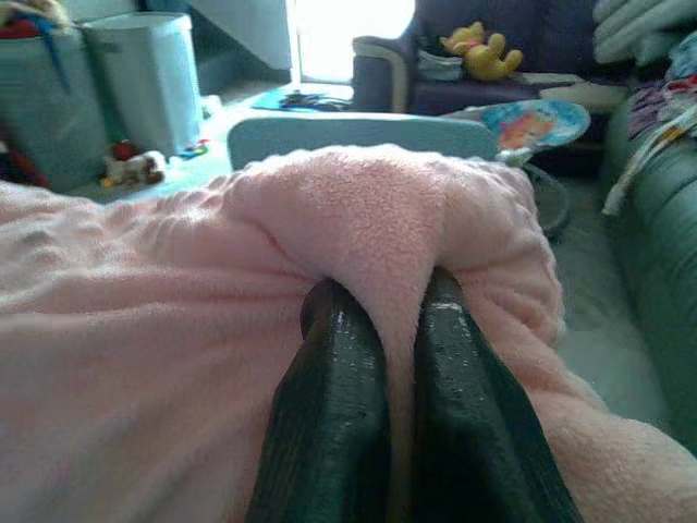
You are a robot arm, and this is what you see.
Q: How far off is point (208, 448) from whoever took this picture?
A) 0.055 m
B) 0.083 m
A: B)
Q: Could you tell me how far apart point (155, 453) and point (135, 485) really are?
A: 0.006 m
Q: Q: distance between point (626, 375) and point (62, 303)?
A) 1.836 m
B) 1.178 m
C) 4.454 m
D) 2.859 m
A: B)
Q: Are the camera and point (167, 211) separated by more than 0.3 m?
A) No
B) Yes
A: A)
Q: Length of the straight line joining point (208, 448) and point (49, 216)?
A) 0.061 m
B) 0.293 m
C) 0.134 m
A: C)
Q: Distance of point (155, 453) from the lens?
A) 0.143 m
B) 0.084 m
A: B)
